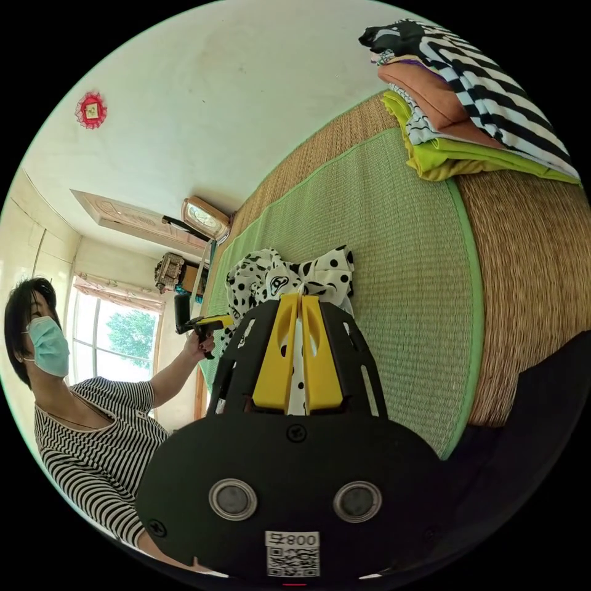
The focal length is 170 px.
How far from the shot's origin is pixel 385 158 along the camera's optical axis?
8.43 inches

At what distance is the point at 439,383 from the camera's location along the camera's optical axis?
0.12 meters

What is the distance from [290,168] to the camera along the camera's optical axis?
1.681 feet

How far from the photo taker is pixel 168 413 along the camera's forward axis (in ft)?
8.24

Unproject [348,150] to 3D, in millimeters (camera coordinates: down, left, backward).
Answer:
(-336, -117, -290)

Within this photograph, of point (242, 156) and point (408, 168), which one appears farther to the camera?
point (242, 156)

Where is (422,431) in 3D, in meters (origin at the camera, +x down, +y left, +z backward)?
(0.131, -0.127, -0.114)

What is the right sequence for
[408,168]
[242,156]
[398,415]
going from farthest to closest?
[242,156], [408,168], [398,415]

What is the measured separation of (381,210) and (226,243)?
1.02 metres

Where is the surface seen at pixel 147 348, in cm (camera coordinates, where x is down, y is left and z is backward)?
(91.2, 283.2, -247.9)

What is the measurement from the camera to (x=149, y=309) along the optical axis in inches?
94.99

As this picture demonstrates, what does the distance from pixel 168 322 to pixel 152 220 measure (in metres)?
2.00

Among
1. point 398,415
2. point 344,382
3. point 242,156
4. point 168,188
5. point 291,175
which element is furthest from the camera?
point 168,188

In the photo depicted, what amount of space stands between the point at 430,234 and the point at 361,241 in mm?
100

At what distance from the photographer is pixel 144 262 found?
7.878 ft

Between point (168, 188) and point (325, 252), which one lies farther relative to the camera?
point (168, 188)

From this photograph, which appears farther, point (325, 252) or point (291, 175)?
point (291, 175)

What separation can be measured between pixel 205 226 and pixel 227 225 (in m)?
0.27

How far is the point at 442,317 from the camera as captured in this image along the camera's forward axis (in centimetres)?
13.3

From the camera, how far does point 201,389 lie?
301.8cm

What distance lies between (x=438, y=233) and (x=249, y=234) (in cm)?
66.2

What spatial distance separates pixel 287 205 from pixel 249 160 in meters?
0.44

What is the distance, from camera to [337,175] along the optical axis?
30.8 centimetres
